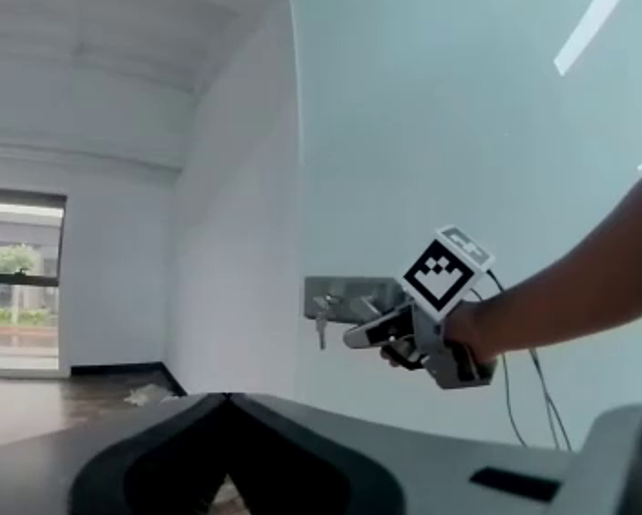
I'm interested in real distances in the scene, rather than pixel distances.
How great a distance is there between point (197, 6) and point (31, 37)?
5.583ft

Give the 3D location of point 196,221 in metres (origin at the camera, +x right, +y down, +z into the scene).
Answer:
(-0.926, -0.276, 1.917)

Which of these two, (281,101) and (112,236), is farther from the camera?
(112,236)

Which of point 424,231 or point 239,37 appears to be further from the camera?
point 239,37

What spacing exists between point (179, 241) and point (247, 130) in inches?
49.56

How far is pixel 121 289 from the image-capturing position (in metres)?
2.12

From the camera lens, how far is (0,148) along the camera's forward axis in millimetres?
1115

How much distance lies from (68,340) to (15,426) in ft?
3.55

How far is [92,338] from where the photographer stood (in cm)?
190.8

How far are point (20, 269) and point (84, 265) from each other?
72.3 centimetres

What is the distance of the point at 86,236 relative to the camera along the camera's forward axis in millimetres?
1892

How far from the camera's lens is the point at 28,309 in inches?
63.75

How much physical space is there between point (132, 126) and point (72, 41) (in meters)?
1.12

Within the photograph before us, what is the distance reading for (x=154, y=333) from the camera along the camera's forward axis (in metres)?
2.35

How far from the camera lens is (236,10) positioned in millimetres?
1709

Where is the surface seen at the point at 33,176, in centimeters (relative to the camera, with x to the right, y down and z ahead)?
(-250.7, -78.1, 152.7)

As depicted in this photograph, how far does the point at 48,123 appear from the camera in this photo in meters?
1.50

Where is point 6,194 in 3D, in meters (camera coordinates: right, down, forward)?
(-2.826, -0.625, 1.415)

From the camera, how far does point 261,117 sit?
1.33 metres

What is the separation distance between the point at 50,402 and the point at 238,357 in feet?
5.19

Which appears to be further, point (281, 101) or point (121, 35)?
point (121, 35)
